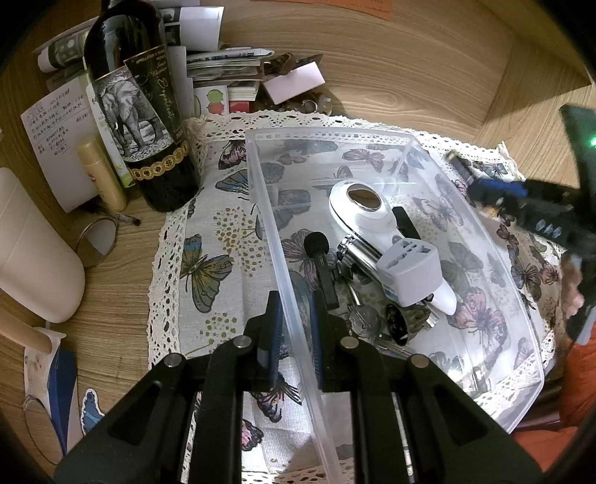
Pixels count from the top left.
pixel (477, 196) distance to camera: 16.3 centimeters
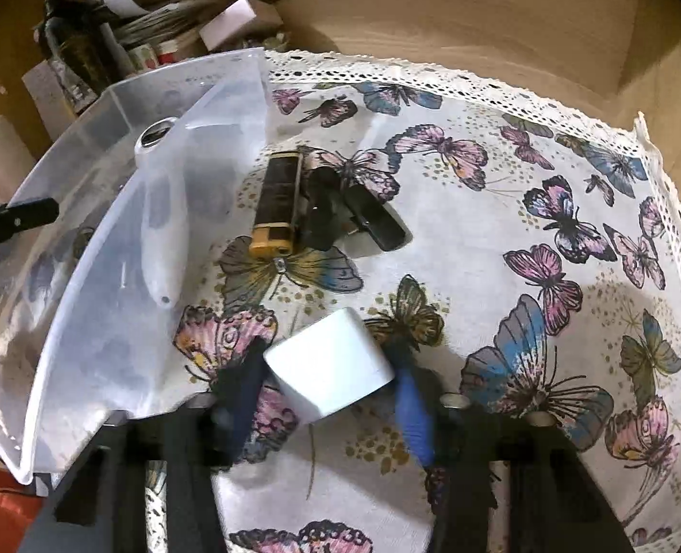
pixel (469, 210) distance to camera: 16.6 centimeters
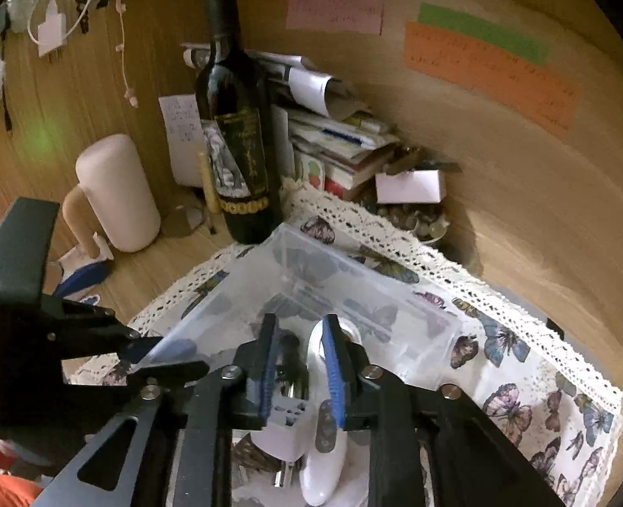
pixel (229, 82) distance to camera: 18.7 centimeters
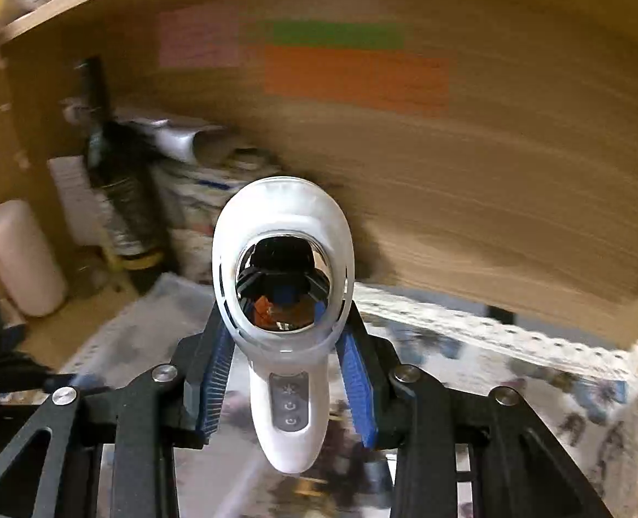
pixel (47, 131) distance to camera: 32.3 centimeters
